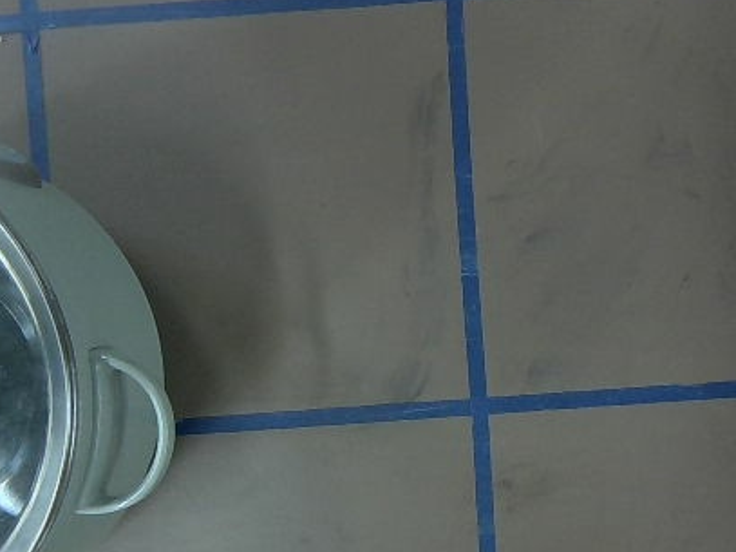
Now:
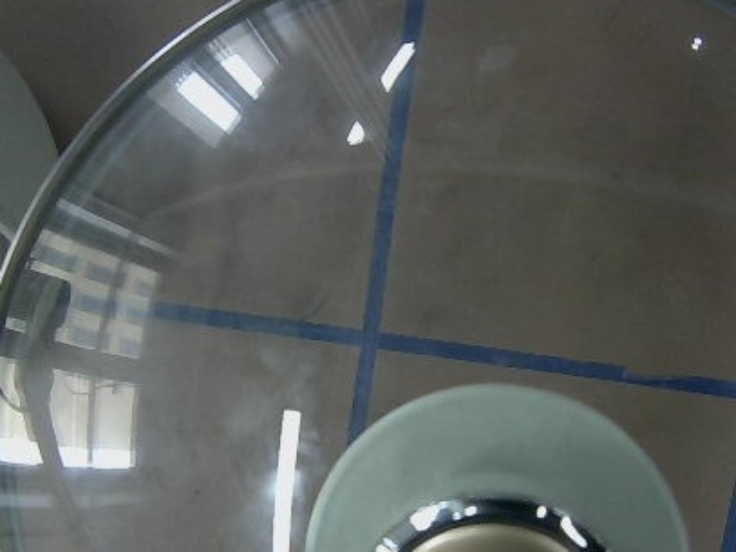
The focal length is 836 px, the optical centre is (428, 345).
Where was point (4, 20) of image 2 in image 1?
[62, 170]
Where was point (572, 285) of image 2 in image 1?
[673, 308]
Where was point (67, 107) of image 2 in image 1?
[138, 240]
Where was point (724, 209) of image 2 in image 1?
out of view
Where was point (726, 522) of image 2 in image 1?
out of view
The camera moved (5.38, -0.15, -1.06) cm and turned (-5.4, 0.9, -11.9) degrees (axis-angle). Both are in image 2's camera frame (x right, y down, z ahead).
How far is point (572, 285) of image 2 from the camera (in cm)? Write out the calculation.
Match in image 1: (673, 308)
Lens distortion: small
Corrected for the turn = (673, 308) rotated by (5.4, -0.9, 11.9) degrees = (671, 280)
Disparity in x = 671 − 572 = 99 px
Pixels from centre = 671 − 428 = 243 px
Depth = (focal length × move right − pixels from centre × move ahead) / disparity = (836 × 5.38 − 243 × (-1.06)) / 99 = (4497.68 − (-257.58)) / 99 = 4755.26 / 99 = 48.0 cm
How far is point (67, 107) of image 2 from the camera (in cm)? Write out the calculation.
Match in image 1: (138, 240)
Lens distortion: small
Corrected for the turn = (138, 240) rotated by (5.4, -0.9, 11.9) degrees = (154, 98)
Disparity in x = 154 − 67 = 87 px
Pixels from centre = 154 − 428 = -274 px
Depth = (focal length × move right − pixels from centre × move ahead) / disparity = (836 × 5.38 − (-274) × (-1.06)) / 87 = (4497.68 − 290.44) / 87 = 4207.24 / 87 = 48.4 cm
